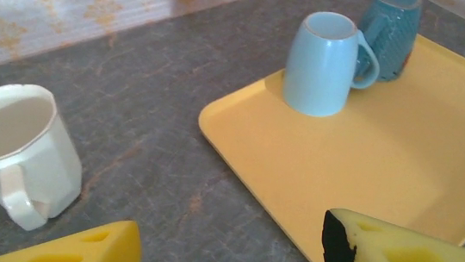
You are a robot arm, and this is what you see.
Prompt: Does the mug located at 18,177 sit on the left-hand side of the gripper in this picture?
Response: Yes

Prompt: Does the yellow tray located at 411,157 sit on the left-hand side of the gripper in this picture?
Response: No

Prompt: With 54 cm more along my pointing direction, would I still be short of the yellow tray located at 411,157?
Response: No

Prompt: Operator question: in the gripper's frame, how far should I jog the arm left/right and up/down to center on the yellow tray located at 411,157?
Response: Right by 198 mm and down by 142 mm

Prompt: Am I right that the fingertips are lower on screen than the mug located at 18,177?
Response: Yes

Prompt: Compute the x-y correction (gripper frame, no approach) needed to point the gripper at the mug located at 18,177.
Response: Left by 142 mm and down by 72 mm

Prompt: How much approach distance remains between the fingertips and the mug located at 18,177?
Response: 110 mm

